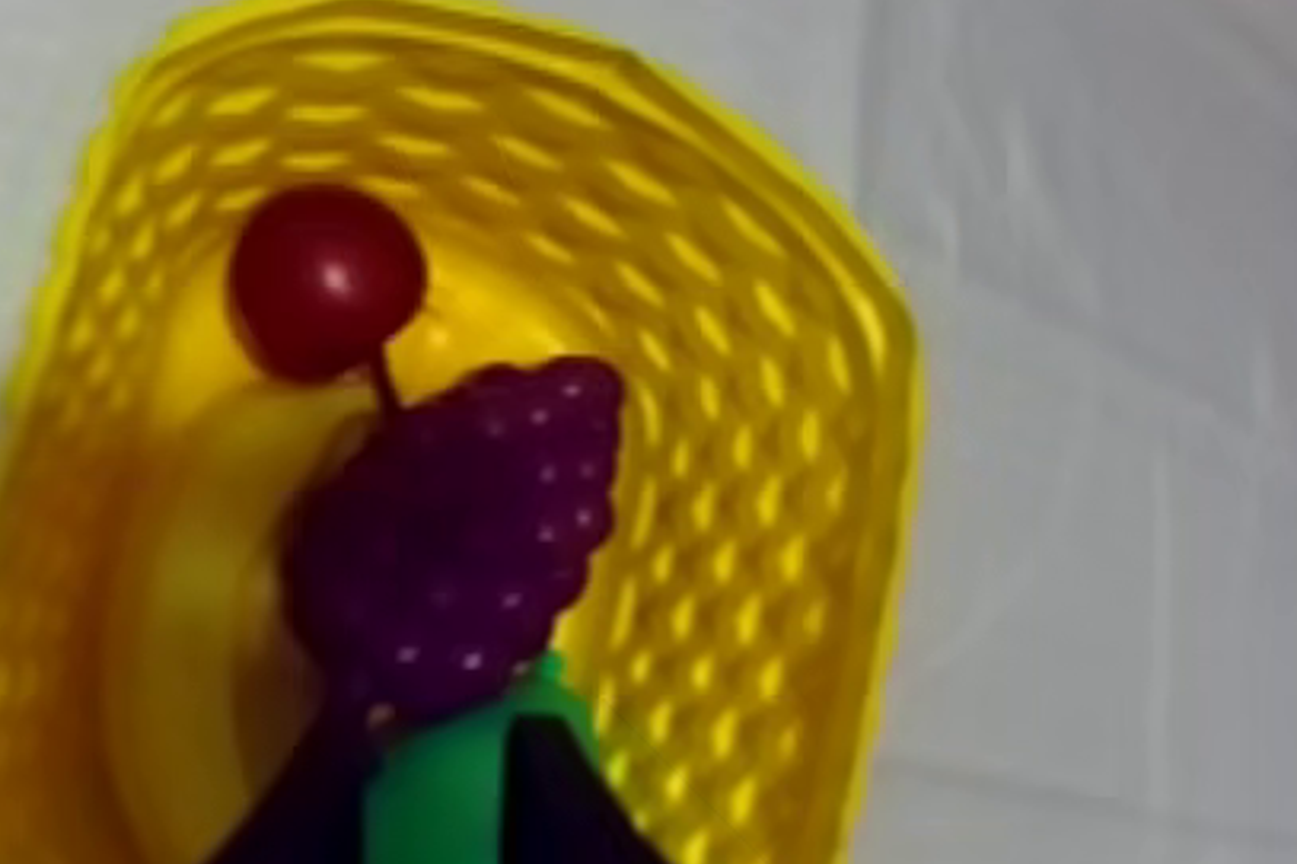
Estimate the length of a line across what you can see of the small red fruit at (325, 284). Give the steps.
Actual size: about 4.8 cm
Edges: (297, 384), (353, 188)
Size in the image = sqrt((353 - 297)^2 + (384 - 188)^2) = 204 px
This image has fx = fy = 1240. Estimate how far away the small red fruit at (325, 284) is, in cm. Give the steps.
Distance from the camera = focal length * actual size / size in the image = 1240 * 4.8 / 204 = 29.2 cm
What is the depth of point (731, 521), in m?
0.30
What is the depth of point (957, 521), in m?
0.38
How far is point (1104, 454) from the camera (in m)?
0.41
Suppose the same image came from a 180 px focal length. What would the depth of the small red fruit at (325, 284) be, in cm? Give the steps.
Distance from the camera = focal length * actual size / size in the image = 180 * 4.8 / 204 = 4.2 cm
